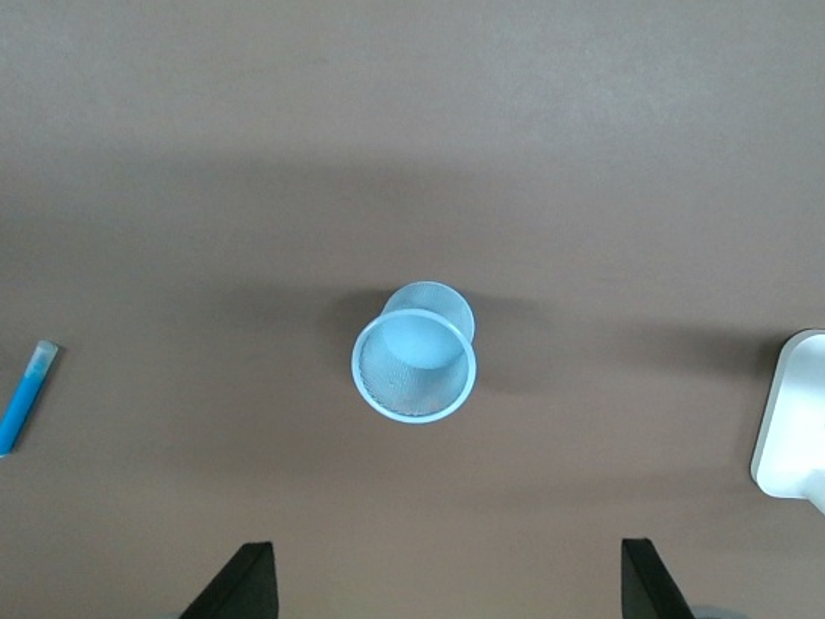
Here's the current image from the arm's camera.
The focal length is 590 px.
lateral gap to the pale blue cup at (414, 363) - 5 cm left
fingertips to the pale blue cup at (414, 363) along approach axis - 36 cm
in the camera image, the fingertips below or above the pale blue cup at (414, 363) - below
